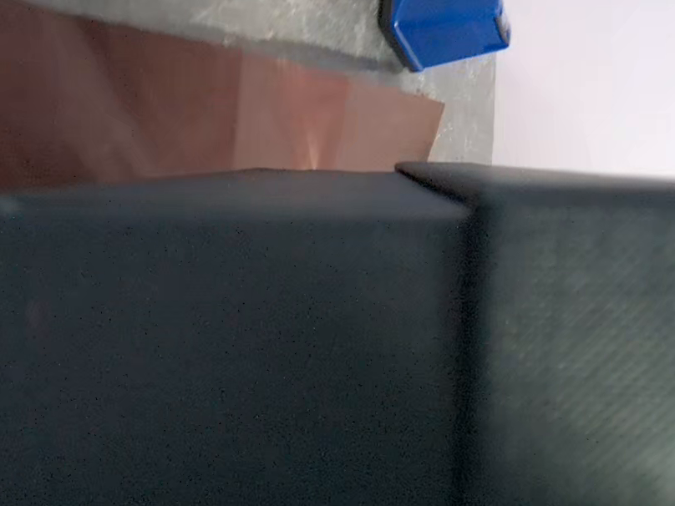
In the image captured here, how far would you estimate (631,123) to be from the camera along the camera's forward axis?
65.8cm

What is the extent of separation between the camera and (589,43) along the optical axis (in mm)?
657

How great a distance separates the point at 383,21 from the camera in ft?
1.114

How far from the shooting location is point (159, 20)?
181 mm

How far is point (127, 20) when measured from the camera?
168mm

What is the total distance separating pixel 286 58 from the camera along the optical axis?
0.822ft

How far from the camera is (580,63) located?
66.0 centimetres

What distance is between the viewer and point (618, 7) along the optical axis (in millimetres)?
648

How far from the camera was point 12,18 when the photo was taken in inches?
5.32
